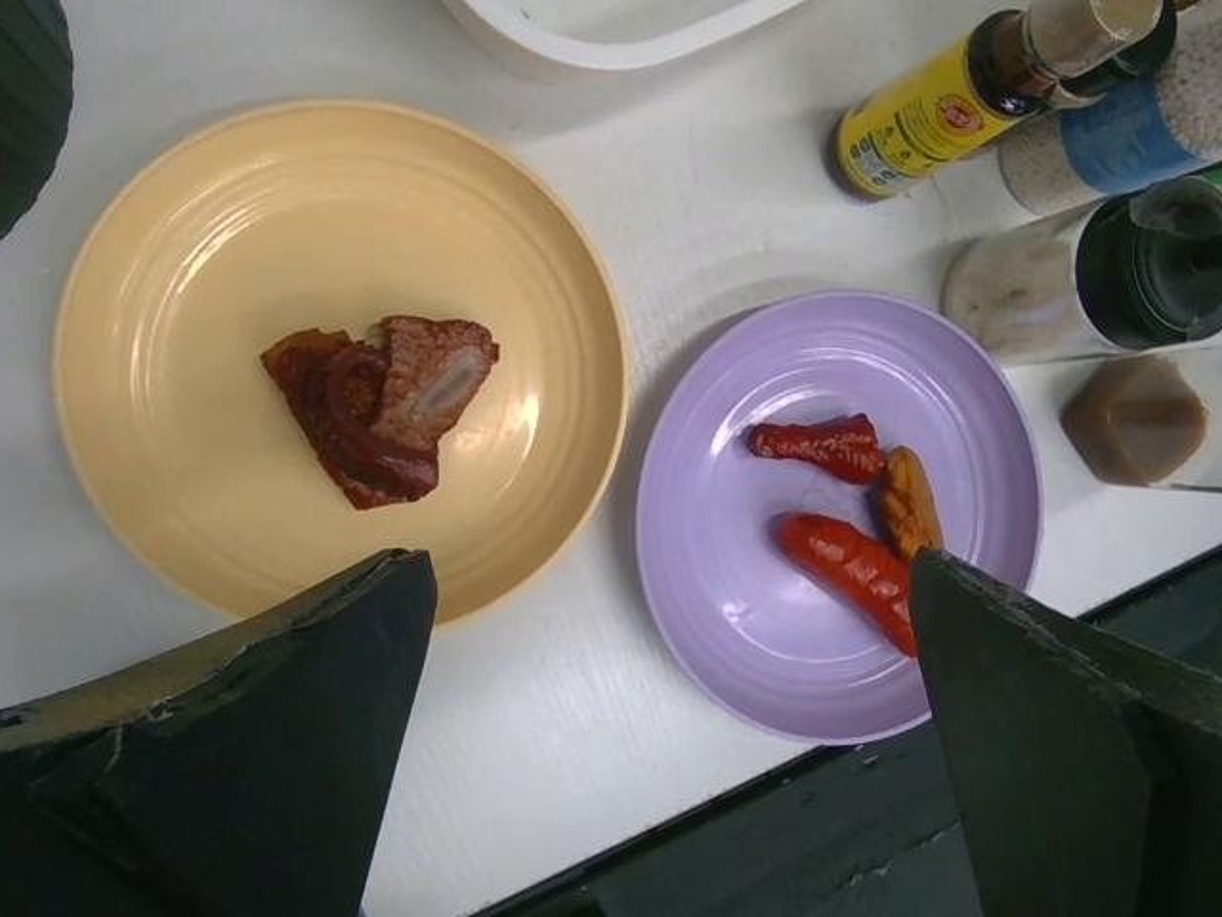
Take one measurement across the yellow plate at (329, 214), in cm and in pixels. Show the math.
True size: about 19.9 cm
Opposite edges: (54, 354), (626, 365)
Size in pixels = sqrt((626 - 54)^2 + (365 - 354)^2) = 572 px
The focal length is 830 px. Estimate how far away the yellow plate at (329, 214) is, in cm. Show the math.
Distance = focal length * true size / size in pixels = 830 * 19.9 / 572 = 28.9 cm
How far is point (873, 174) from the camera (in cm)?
36.1
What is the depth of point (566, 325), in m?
0.342
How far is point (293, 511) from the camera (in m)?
0.316
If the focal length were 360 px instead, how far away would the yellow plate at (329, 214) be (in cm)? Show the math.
Distance = focal length * true size / size in pixels = 360 * 19.9 / 572 = 12.5 cm
